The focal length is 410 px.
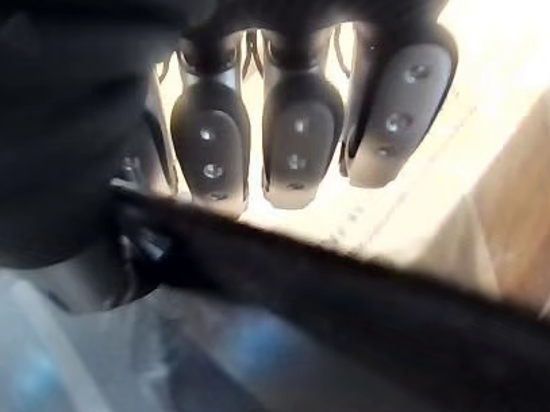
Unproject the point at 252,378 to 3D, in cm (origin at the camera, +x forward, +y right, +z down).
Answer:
(9.5, -0.6, 4.1)

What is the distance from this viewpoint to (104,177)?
70 millimetres

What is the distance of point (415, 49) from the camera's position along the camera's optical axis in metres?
0.082

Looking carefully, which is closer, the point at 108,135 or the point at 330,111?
the point at 108,135

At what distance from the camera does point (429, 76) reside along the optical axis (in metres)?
0.088

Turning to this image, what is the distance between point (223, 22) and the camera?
0.237 ft

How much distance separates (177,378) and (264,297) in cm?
3.9

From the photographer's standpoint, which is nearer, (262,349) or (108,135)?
(108,135)

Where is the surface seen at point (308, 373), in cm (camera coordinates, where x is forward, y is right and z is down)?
(8.6, 0.7, 3.6)

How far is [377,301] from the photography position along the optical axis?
0.274 ft

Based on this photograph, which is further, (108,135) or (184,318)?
(184,318)

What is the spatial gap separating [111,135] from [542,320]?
77 mm

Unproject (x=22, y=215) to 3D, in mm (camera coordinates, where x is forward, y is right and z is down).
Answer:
(63, -40, 1)

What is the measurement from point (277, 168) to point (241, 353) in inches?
1.88

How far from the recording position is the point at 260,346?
0.098m

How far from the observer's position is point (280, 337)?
96mm

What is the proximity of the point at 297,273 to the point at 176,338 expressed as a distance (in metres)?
0.044

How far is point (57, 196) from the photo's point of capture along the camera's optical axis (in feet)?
0.213

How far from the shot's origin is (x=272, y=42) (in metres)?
0.083

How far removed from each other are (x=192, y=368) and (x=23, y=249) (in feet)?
0.187
